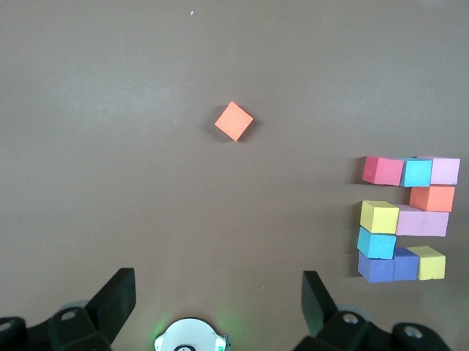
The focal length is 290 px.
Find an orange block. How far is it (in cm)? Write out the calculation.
Position in the image: (435, 197)
Edges: (430, 211), (433, 186)
Apparent span = √((433 − 430)² + (211 − 186)²) = 25 px
True span ≈ 5.8 cm
Depth = focal length × true span ÷ apparent span = 290 × 5.8 ÷ 25 = 67.3 cm
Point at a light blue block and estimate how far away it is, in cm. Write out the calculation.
Position in the image: (375, 245)
Edges: (373, 258), (378, 233)
Apparent span = √((378 − 373)² + (258 − 233)²) = 25 px
True span ≈ 6.1 cm
Depth = focal length × true span ÷ apparent span = 290 × 6.1 ÷ 25 = 70.8 cm
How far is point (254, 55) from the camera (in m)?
0.65
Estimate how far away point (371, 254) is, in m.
0.67
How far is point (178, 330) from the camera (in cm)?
72.9
